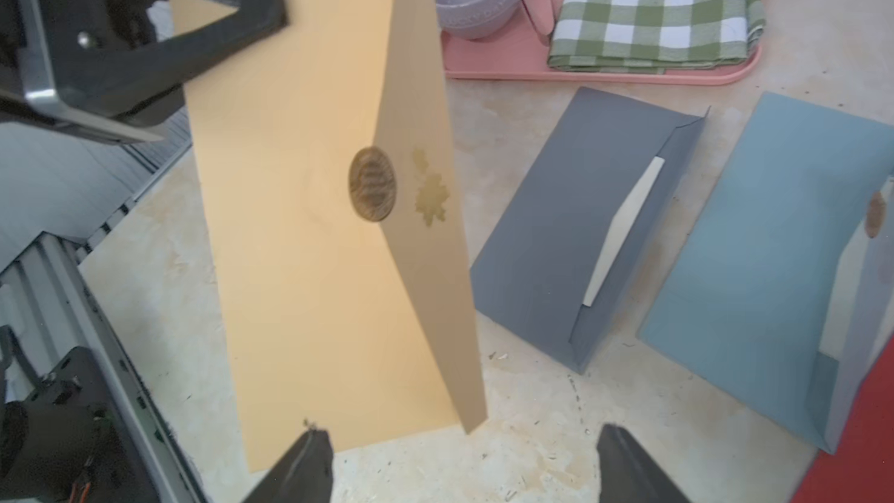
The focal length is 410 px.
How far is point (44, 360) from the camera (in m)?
0.404
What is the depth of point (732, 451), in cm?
23.2
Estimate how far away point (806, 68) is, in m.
0.324
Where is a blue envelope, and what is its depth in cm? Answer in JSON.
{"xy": [775, 294], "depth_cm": 26.0}
